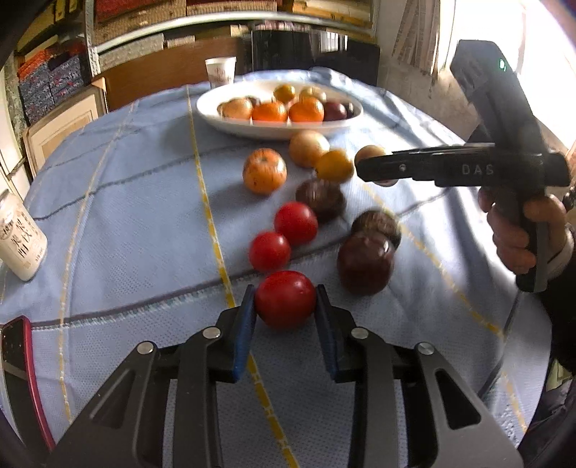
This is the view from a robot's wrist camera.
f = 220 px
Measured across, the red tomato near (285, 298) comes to 3 cm.
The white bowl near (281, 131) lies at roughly 23 cm from the camera.
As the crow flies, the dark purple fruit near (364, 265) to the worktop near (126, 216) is 21 cm.
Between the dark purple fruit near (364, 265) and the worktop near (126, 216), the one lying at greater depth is the worktop.
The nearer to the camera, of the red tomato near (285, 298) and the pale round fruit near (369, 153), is the red tomato.
